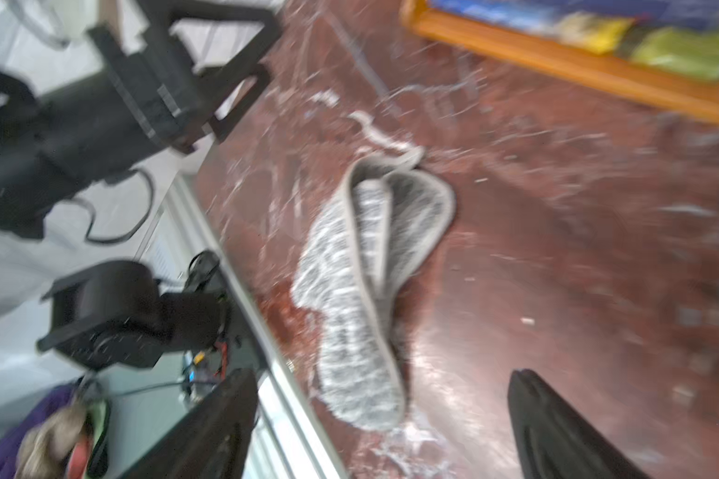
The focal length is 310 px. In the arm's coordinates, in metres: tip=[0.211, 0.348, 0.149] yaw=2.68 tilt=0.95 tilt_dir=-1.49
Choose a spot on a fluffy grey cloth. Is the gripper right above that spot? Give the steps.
Fluffy grey cloth: pixel (385, 217)
Where the gripper would land: (509, 345)
Offset right in the image ~ -0.066 m
Offset up in the image ~ 0.080 m
Image right, in the arm's axes = (cos(yaw), sin(yaw)) = (cos(2.68), sin(2.68)) = (-0.895, 0.445)
Image up, in the arm's axes = (-sin(yaw), cos(yaw)) = (-0.445, -0.895)
Move = offset right * image right + offset up * image up = -0.066 * (-0.895, 0.445) + 0.080 * (-0.445, -0.895) = (0.023, -0.101) m
New position = tip + move = (0.211, 0.348) + (0.023, -0.101) = (0.234, 0.247) m
Length of the move = sqrt(0.023**2 + (-0.101)**2) = 0.104 m
Lined up (within 0.02 m)? 0.104 >= 0.02, so no
